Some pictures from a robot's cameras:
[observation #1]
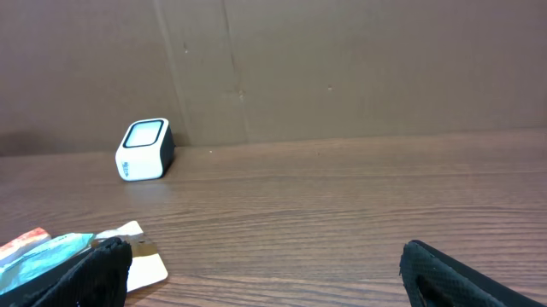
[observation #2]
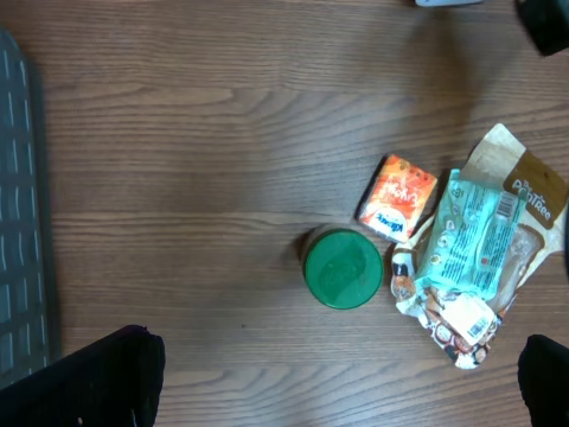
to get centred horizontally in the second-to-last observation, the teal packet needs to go right.
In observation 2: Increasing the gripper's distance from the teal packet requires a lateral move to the left.
